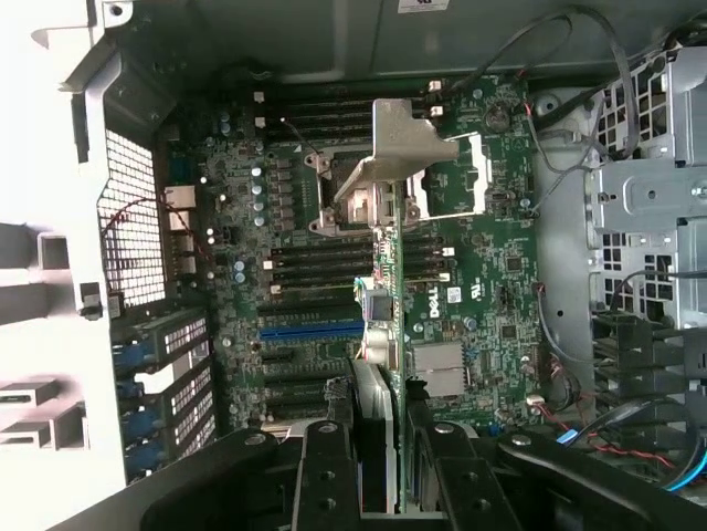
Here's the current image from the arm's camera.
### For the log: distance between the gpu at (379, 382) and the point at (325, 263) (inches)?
9.1 inches.

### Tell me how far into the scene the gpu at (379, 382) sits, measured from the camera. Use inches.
5.6 inches.

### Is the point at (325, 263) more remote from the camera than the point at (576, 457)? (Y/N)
Y.

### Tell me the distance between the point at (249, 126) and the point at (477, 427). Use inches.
12.8 inches.

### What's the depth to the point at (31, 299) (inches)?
14.3 inches.

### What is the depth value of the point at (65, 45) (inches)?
8.5 inches.

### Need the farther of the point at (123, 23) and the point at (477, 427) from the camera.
The point at (477, 427).

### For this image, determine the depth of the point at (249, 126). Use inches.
14.3 inches.

